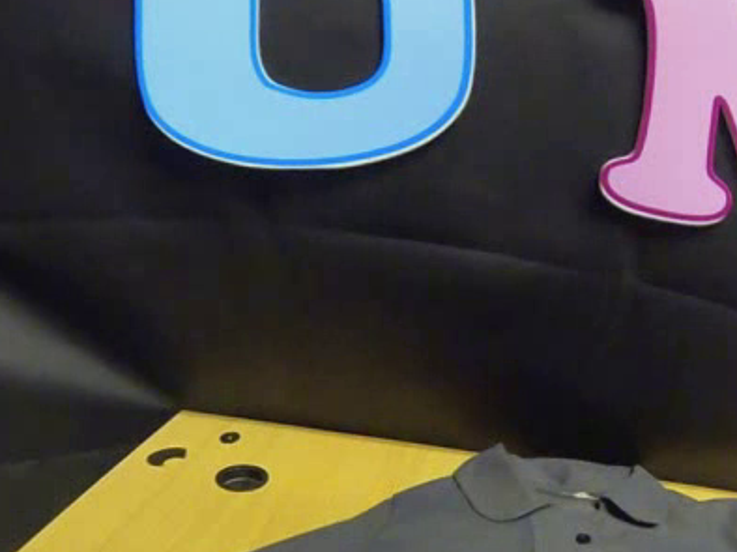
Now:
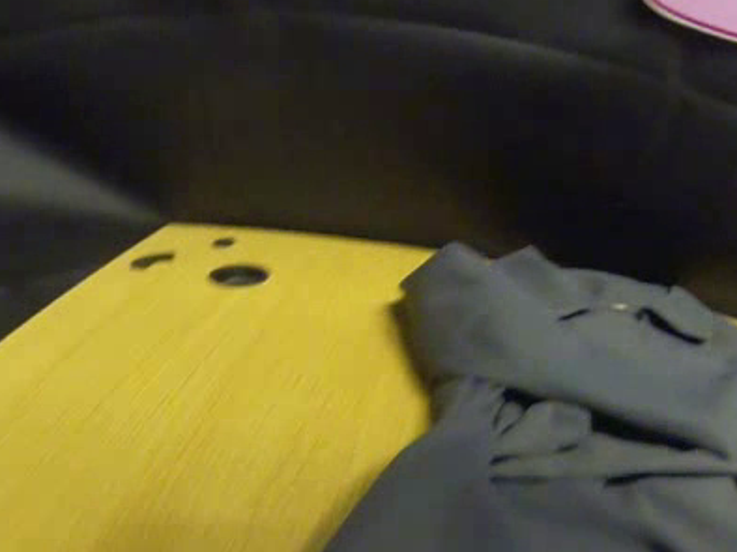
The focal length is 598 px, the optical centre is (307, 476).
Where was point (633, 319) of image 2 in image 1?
[592, 508]
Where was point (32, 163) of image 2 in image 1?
[58, 346]
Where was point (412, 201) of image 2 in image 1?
[395, 401]
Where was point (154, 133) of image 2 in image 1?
[167, 331]
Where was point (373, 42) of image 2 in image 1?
[356, 260]
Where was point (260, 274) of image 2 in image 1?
[261, 475]
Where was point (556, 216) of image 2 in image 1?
[524, 411]
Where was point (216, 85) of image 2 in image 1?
[220, 293]
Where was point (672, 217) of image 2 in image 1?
[630, 403]
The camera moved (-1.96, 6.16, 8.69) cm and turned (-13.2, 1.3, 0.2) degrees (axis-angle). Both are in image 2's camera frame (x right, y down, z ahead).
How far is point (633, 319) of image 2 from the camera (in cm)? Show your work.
In image 1: (592, 508)
Lens distortion: too large to triangulate
Depth by eye ≈ 44.7 cm
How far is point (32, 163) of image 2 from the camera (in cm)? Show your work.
In image 1: (58, 346)
Lens distortion: too large to triangulate
Depth by eye ≈ 52.9 cm
